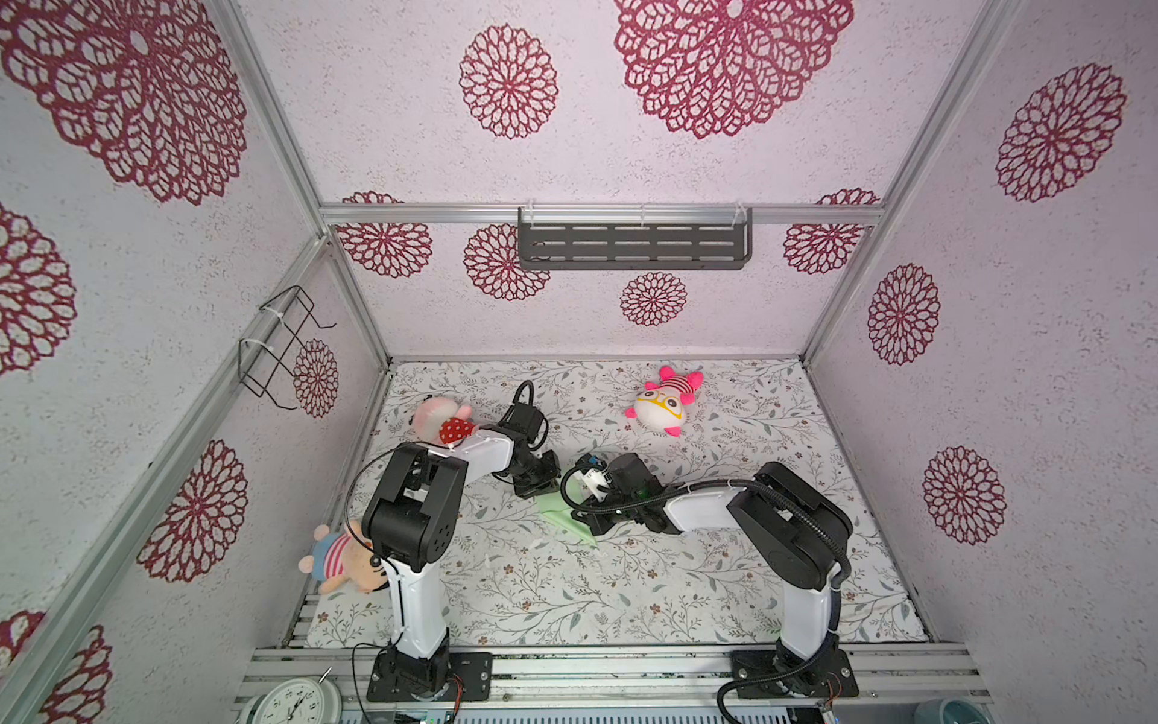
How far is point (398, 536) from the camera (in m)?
0.521
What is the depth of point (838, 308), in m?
1.130
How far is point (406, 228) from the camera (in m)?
0.993
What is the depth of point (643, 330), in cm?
123.3
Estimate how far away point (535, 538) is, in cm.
91.4
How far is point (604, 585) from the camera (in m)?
0.854
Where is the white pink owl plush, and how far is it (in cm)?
(661, 407), 102.8 cm
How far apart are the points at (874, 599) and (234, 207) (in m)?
1.317
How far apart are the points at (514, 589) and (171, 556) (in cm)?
51.9
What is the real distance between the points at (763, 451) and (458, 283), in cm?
83.3
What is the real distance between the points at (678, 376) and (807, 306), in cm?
39.6
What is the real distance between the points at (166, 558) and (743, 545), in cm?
94.6
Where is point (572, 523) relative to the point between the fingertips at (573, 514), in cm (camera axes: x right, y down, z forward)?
-0.2, 1.5, -1.6
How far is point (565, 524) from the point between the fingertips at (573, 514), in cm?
2.9
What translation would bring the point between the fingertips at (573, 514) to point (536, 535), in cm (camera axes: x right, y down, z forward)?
-7.5, 3.8, -1.9
